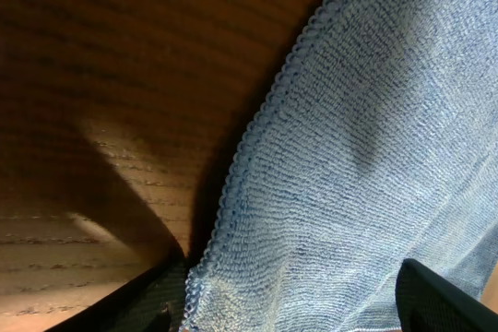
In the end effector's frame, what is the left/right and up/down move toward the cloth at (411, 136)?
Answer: Right by 52 mm, then up by 29 mm.
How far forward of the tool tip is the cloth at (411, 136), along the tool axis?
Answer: Approx. 45 mm.
